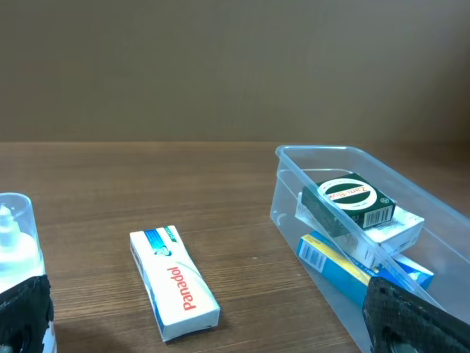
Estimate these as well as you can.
In the unaltered camera image, is the bottle at (3, 220) to the left or right of the gripper? Answer in JSON. Answer: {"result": "left"}
To get the green Zam-Buk box at (359, 198) more centred, should the arm rotate the camera a bit left? Answer in JSON. Answer: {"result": "no"}
If the wrist camera were remounted upside down, on which side of the gripper would the bottle at (3, 220) show up in its photos, left or right? Answer in JSON. Answer: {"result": "right"}
